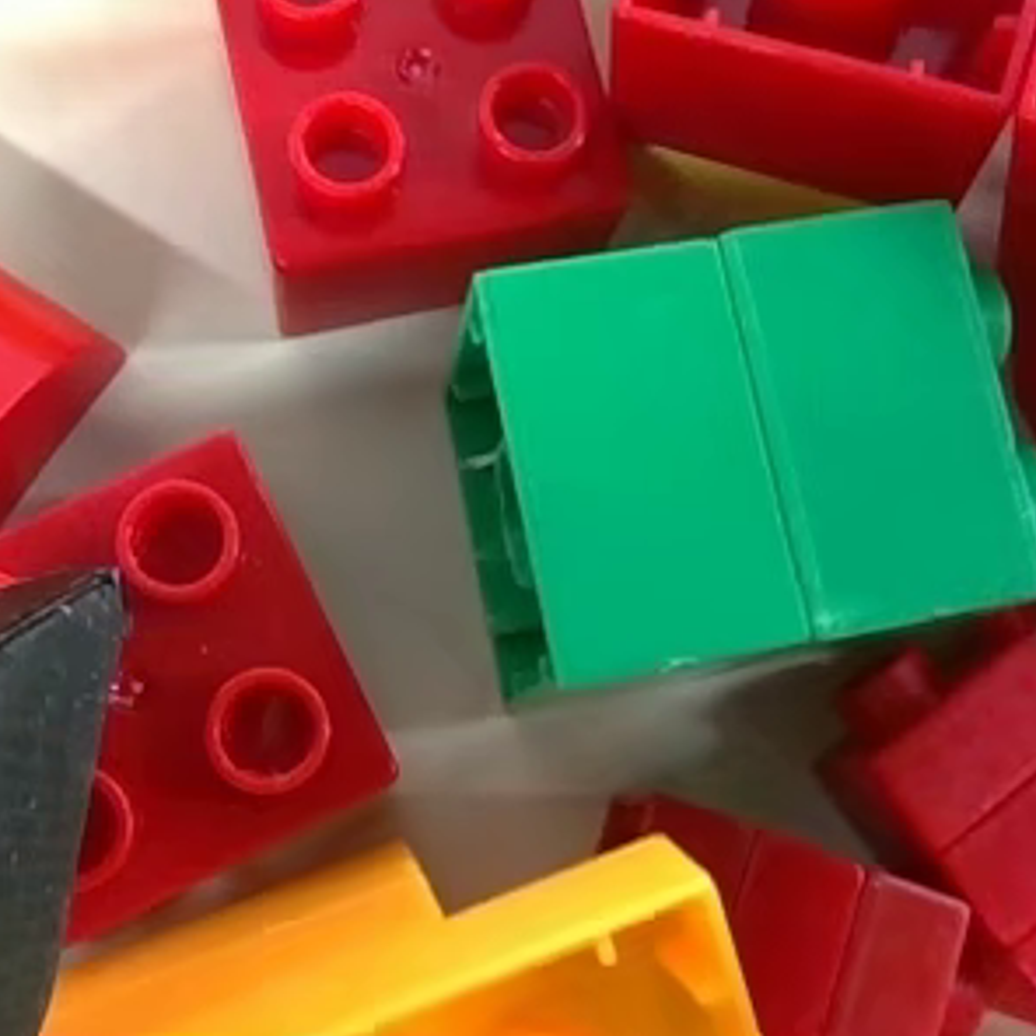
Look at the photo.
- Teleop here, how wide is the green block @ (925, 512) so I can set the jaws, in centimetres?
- That'd be about 1.9 cm.
